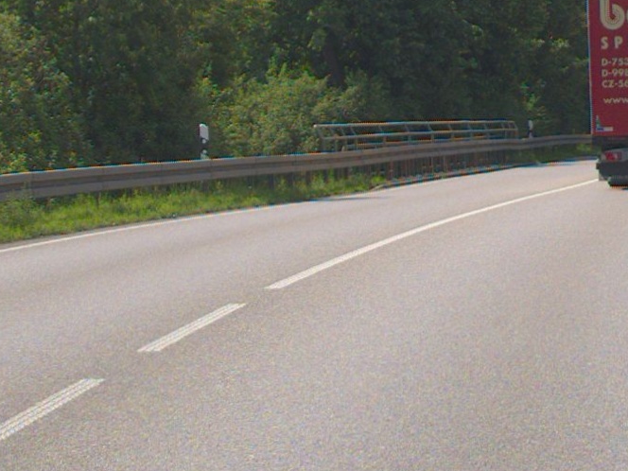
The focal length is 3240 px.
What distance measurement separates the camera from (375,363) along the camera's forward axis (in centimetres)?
1746

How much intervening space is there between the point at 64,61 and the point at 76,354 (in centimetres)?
3501

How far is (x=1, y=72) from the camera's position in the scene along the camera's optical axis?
1984 inches

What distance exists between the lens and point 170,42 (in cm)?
5627

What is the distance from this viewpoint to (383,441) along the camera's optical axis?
44.6 feet

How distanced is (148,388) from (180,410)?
3.71ft

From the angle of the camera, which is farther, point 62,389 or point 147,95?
point 147,95

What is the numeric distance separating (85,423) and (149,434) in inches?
22.8

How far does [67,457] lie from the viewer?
515 inches

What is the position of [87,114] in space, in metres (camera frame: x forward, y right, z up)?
(52.48, -3.65, 1.93)

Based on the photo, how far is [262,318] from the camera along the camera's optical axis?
67.9ft

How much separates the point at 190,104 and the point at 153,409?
42018 mm

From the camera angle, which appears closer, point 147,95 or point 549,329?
point 549,329

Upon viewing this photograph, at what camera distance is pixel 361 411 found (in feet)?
48.9

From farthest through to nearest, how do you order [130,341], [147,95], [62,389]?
[147,95] > [130,341] > [62,389]

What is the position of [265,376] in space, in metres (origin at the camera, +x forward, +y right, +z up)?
(16.64, -0.25, -0.72)

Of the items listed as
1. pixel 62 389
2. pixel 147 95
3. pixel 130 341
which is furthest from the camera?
pixel 147 95

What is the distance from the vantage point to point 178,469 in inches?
497

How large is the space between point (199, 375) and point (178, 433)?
278 centimetres

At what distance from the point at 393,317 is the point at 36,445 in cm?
763

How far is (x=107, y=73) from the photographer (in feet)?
181

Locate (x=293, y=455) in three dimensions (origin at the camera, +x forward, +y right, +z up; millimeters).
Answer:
(13167, -82, -880)
